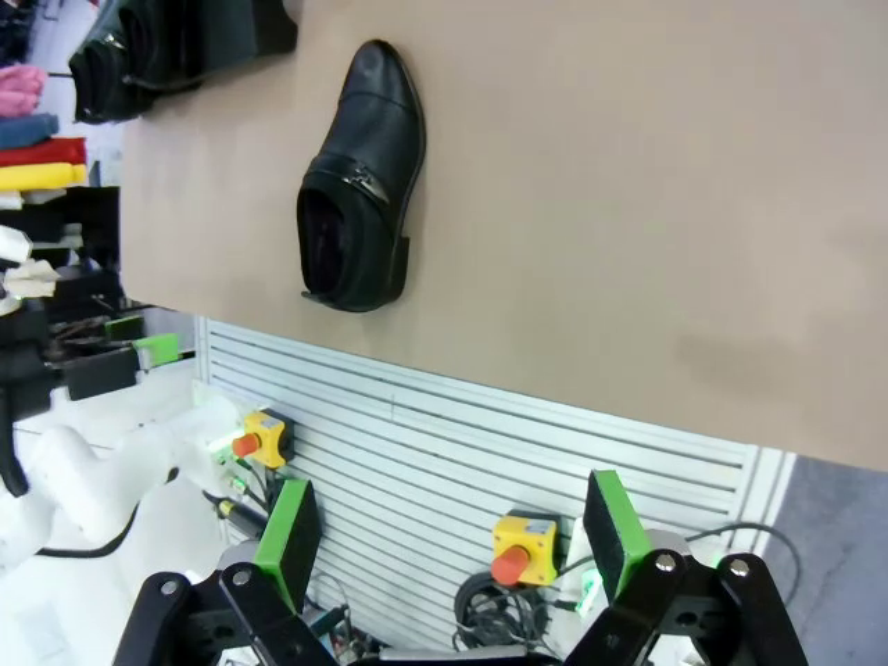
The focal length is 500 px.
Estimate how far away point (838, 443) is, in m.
0.318
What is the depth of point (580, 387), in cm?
43.3
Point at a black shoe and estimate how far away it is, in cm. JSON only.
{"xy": [358, 183], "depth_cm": 42.1}
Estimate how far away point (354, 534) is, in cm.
82.6
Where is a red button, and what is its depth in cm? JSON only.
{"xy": [509, 565], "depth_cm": 55.2}
